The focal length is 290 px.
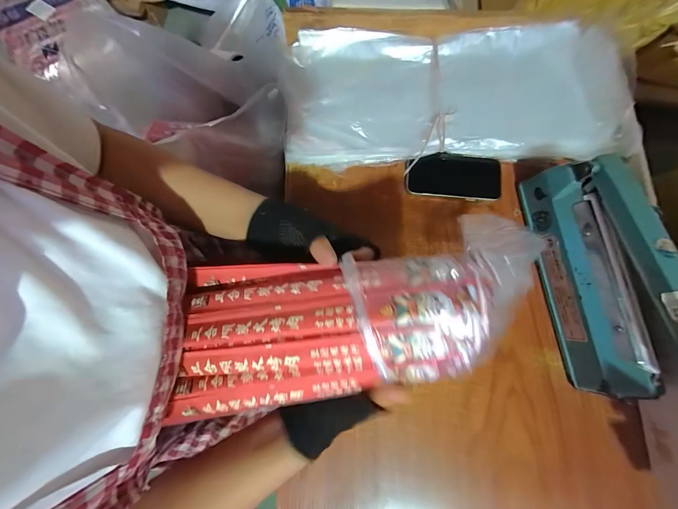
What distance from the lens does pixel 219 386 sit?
0.860ft

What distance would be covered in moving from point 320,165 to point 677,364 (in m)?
0.54

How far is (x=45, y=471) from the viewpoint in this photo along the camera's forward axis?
0.15 m

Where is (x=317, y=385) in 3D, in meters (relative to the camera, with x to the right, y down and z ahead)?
(-0.018, 0.111, 0.249)

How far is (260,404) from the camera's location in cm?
26.6

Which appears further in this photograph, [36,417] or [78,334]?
[78,334]

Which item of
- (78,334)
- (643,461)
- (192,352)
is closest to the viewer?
(78,334)

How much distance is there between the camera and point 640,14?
70.9cm

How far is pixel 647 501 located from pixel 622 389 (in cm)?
18.7

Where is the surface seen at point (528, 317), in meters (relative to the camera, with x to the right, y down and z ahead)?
(0.274, 0.091, 0.423)

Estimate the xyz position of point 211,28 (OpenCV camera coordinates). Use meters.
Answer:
(-0.457, -0.807, 1.045)

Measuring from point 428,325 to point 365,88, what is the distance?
0.41m

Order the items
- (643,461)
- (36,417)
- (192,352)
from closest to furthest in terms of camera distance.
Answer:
(36,417), (192,352), (643,461)

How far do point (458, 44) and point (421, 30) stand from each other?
6.5 cm

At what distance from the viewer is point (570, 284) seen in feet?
1.29

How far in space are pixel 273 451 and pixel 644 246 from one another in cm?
45.2

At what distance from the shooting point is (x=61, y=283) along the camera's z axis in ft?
0.61

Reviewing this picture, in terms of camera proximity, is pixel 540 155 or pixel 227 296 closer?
pixel 227 296

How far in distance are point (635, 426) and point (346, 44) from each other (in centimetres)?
70.3

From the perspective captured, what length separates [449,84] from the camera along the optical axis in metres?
0.48

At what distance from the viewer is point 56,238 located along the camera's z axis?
0.611 ft

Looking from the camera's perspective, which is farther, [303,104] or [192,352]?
[303,104]

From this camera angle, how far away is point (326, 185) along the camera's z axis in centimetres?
46.7
